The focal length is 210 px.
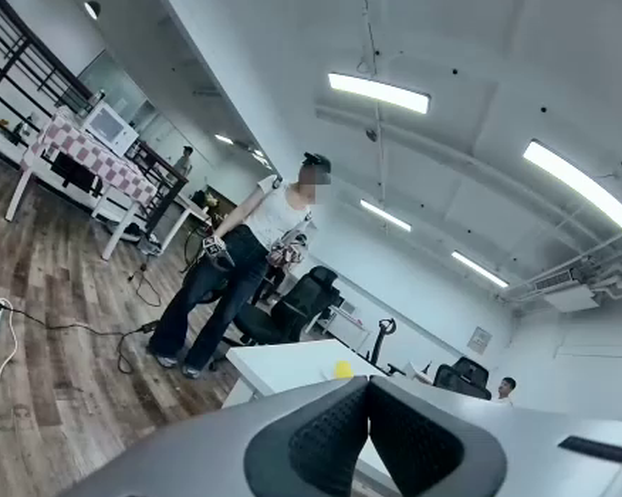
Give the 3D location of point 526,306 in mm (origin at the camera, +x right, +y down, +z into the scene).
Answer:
(4865, 1259, 3233)

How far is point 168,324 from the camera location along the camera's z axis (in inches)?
48.83

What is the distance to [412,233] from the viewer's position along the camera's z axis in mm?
5051

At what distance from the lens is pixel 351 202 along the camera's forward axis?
6.019 metres

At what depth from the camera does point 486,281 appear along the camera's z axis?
3857 millimetres

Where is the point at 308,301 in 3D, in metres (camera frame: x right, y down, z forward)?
(-0.028, 0.473, 1.893)

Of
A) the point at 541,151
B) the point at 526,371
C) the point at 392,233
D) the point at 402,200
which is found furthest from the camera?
the point at 392,233

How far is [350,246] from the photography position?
585.7 cm

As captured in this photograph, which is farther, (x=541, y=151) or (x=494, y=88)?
(x=494, y=88)

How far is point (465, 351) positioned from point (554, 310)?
7.219 feet

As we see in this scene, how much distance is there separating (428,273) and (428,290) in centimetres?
44.8

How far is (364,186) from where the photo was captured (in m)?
4.953

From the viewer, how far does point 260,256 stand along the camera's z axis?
52.76 inches

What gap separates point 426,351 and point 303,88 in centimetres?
618.3

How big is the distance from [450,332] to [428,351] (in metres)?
0.707

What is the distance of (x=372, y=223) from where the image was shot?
587.0cm

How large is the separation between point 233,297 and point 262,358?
0.892 metres

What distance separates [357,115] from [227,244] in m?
3.395

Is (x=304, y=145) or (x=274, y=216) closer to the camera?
(x=274, y=216)

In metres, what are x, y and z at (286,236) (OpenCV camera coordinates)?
(-0.161, -0.078, 1.413)

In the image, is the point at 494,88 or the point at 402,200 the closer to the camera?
the point at 494,88

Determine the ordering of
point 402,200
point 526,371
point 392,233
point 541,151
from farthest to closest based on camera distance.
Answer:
point 392,233 → point 402,200 → point 526,371 → point 541,151

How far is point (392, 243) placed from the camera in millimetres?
5435
